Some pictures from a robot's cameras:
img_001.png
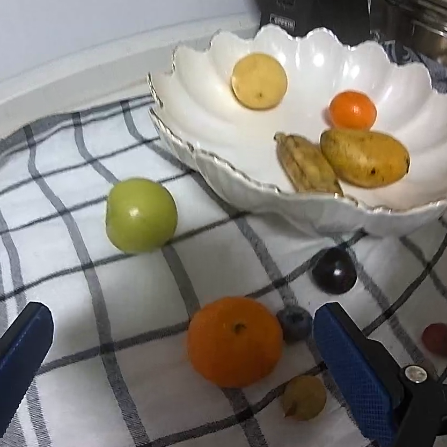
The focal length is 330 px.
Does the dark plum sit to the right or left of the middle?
right

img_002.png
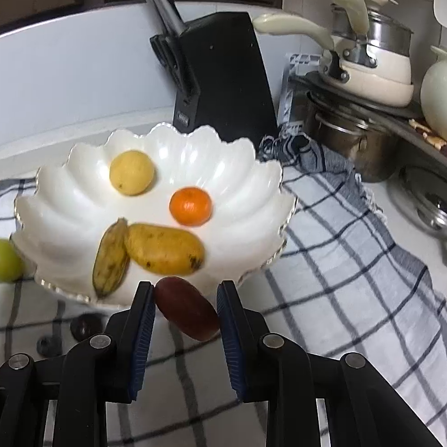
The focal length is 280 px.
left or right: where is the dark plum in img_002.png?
left

